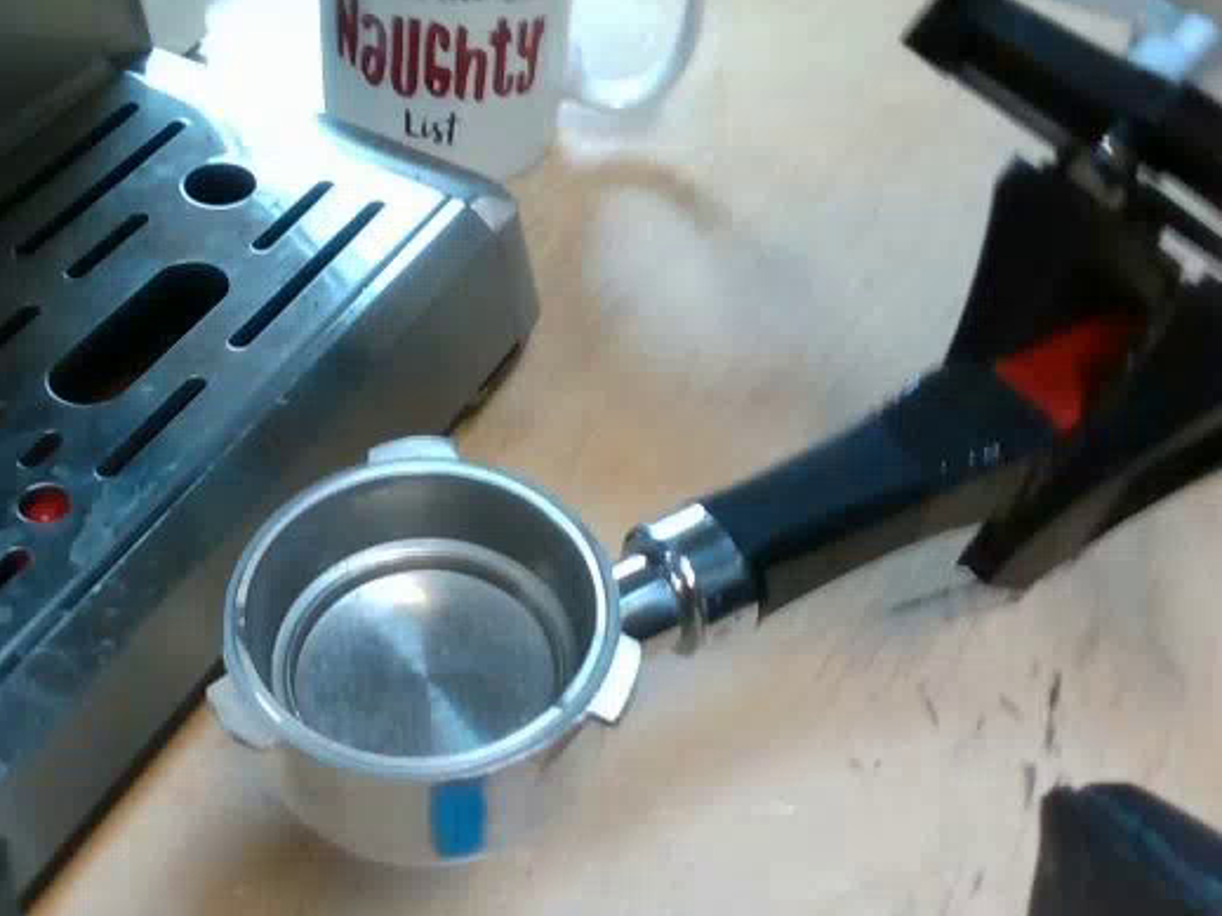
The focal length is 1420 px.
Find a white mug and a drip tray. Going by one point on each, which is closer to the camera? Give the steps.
White mug: pixel (460, 78), depth: about 44.0 cm
Drip tray: pixel (5, 448), depth: about 31.1 cm
Depths: 31.1 < 44.0
Closer to the camera: drip tray
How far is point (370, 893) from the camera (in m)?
0.309
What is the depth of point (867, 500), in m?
0.261
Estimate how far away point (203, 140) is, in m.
0.384
